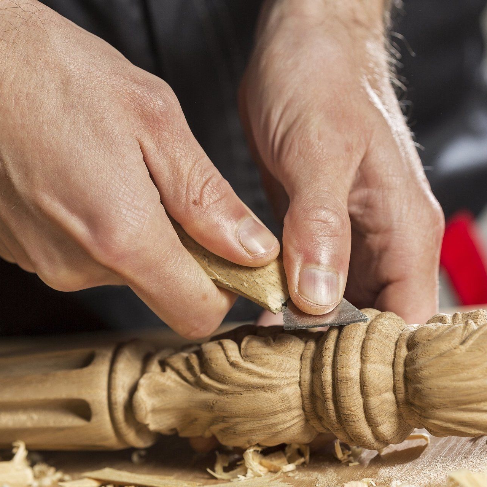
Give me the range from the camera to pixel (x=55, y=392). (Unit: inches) 15.6 in.
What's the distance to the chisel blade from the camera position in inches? Somewhere near 13.9 in.
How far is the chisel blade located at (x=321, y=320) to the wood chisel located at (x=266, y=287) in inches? Close to 1.0 in.
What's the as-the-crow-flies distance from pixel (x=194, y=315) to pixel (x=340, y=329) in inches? roughly 2.3 in
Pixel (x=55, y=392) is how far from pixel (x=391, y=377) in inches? 5.5 in or so.
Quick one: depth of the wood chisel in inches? The camera is 14.3 in from the wood chisel.
